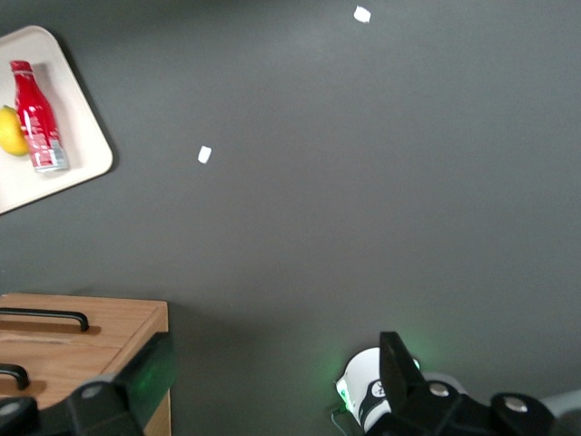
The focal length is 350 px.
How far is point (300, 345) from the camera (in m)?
0.754
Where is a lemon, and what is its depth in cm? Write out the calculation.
Location: (13, 143)
Opposite edges: (14, 109), (14, 154)
Span in the image = 154 − 109 = 45 px
True span ≈ 7.8 cm
Depth = focal length × true span / span in the image = 350 × 7.8 / 45 = 60.7 cm
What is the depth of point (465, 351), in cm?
76.8
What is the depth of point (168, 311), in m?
0.727
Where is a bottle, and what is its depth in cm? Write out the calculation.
Location: (47, 154)
Opposite edges: (18, 60), (52, 170)
Span in the image = √((52 − 18)² + (170 − 60)²) = 115 px
True span ≈ 18.8 cm
Depth = focal length × true span / span in the image = 350 × 18.8 / 115 = 57.2 cm
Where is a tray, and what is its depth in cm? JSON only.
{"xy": [33, 44], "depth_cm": 60.8}
